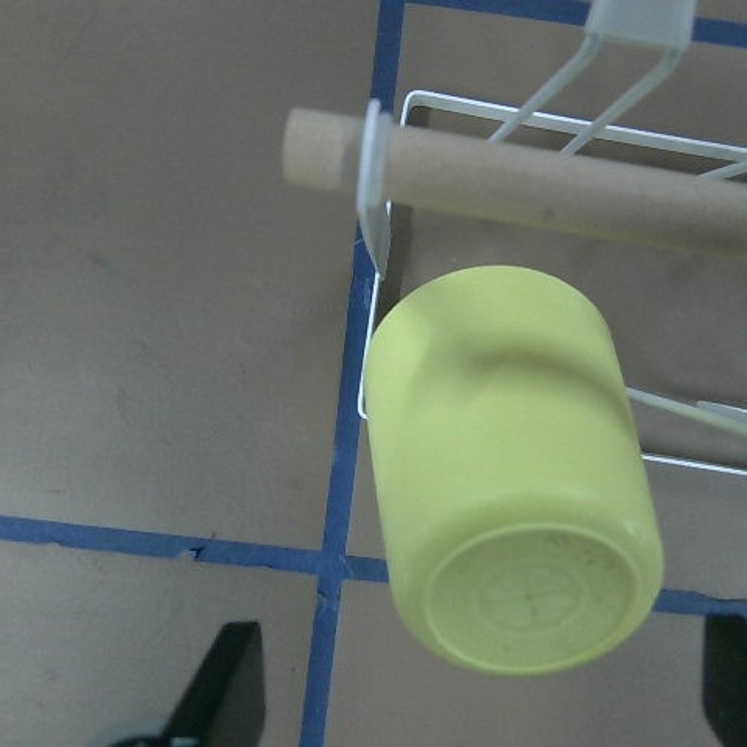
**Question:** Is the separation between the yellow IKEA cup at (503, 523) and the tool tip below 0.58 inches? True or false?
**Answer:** false

